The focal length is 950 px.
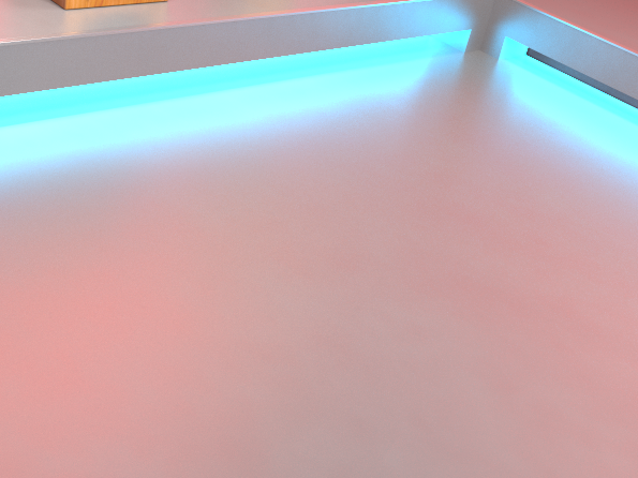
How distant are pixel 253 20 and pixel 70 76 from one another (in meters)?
0.65

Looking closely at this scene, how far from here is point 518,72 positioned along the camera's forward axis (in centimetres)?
378

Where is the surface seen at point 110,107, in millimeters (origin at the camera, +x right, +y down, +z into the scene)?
(-614, -388, 2790)

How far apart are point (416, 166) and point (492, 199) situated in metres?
0.25

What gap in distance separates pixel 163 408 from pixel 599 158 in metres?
1.98

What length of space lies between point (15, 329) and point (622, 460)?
1.23m

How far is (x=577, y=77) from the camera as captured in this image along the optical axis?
12.6 feet

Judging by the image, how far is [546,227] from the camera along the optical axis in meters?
2.69

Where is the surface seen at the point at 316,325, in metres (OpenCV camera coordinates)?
(0.00, 0.19, 2.08)

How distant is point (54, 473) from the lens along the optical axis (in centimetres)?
158

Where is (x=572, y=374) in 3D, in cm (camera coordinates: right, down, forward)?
(56, 30, 212)

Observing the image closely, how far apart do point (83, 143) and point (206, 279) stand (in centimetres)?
67

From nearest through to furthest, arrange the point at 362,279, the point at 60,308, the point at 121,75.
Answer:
the point at 60,308, the point at 362,279, the point at 121,75

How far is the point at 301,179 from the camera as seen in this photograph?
8.68 feet

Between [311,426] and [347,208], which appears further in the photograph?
[347,208]

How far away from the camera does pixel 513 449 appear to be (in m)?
1.87

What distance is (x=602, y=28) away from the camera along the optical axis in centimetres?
364

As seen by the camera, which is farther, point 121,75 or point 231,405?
point 121,75

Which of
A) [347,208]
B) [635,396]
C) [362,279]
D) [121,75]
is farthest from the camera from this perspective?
[121,75]

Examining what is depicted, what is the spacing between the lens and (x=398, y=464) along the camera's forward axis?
1.77 m

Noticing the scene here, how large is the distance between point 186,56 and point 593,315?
140 cm

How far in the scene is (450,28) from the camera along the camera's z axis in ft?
12.2

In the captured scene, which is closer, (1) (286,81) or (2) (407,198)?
(2) (407,198)
